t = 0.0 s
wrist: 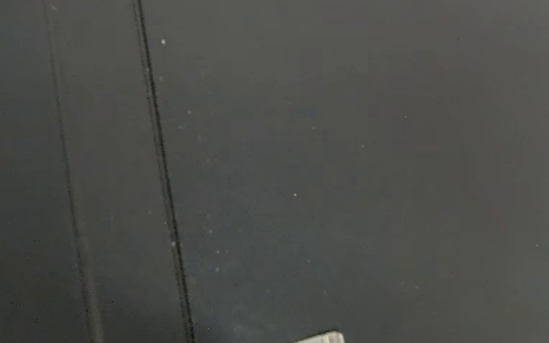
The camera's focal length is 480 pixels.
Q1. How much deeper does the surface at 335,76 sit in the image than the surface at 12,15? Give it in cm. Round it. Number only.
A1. 3

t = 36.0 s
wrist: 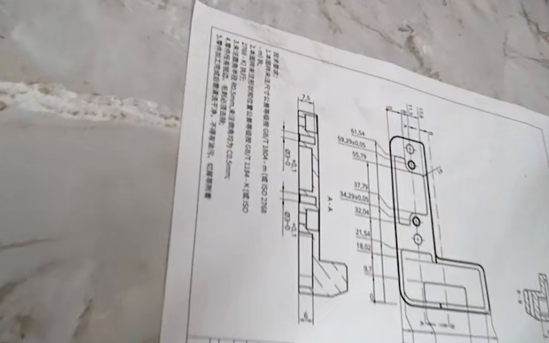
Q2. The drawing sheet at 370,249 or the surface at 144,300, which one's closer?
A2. surface at 144,300

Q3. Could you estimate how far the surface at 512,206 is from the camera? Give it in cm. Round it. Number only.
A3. 24

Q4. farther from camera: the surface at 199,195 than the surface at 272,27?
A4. No

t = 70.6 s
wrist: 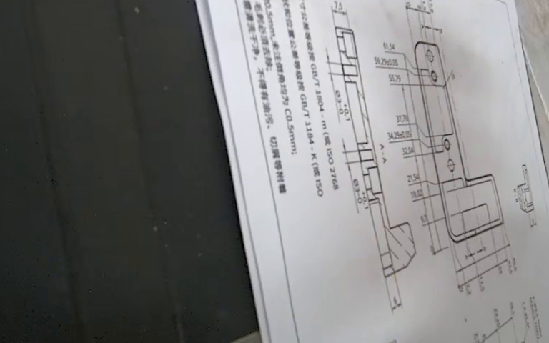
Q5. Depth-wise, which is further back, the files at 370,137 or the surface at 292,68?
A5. files at 370,137

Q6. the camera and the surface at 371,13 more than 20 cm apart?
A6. No

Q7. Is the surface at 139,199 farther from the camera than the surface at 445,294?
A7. No

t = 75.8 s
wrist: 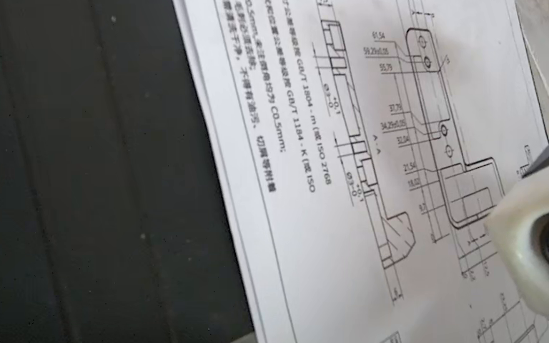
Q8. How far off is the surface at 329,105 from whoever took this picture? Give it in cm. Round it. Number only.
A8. 14

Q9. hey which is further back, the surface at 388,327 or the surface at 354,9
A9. surface at 354,9

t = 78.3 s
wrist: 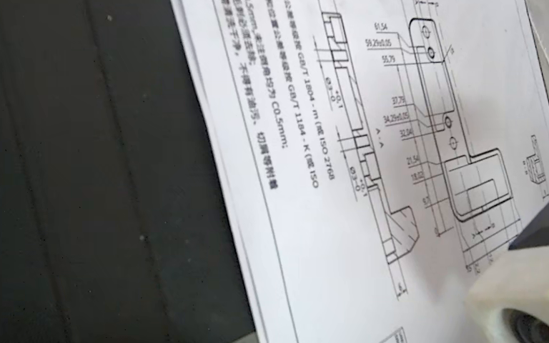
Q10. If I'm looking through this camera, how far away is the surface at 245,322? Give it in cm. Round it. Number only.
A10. 10

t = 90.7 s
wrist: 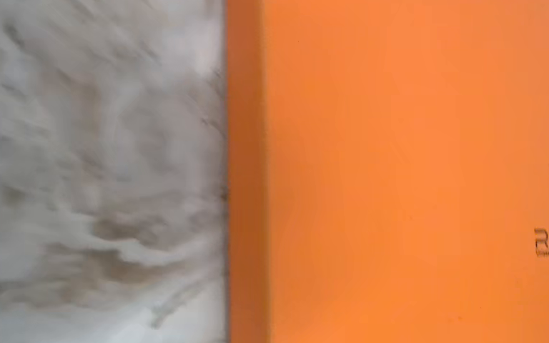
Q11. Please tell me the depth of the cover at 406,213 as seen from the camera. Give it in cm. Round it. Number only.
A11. 19

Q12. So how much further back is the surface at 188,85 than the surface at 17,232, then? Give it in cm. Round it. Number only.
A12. 3

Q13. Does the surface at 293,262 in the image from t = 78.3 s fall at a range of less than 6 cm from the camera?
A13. No

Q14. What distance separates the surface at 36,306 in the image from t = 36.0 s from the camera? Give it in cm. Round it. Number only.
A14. 14

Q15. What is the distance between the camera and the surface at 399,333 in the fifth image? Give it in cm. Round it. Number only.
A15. 14

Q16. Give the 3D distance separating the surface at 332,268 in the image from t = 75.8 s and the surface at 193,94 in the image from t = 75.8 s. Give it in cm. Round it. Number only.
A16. 6

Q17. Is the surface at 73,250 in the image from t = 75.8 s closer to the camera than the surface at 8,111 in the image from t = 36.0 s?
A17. Yes

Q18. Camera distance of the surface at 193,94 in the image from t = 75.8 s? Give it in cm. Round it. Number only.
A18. 11

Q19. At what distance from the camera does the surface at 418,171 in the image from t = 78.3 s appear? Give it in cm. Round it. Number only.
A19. 17

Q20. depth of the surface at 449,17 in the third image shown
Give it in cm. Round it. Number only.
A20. 22

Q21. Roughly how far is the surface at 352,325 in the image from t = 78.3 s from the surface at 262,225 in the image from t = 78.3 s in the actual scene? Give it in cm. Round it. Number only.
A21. 4

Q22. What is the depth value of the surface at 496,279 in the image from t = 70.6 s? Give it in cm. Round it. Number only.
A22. 20

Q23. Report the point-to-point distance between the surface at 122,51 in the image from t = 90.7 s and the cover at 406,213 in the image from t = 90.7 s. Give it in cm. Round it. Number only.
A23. 12

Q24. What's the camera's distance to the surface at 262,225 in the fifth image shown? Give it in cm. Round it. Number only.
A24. 11

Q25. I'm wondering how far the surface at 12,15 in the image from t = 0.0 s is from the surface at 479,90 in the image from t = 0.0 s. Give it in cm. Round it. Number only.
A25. 13

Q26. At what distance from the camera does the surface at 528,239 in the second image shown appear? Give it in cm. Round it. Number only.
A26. 24

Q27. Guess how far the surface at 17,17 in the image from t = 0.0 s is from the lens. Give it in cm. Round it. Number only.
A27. 9

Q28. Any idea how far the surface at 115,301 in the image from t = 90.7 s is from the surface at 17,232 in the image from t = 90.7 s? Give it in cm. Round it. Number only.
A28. 3

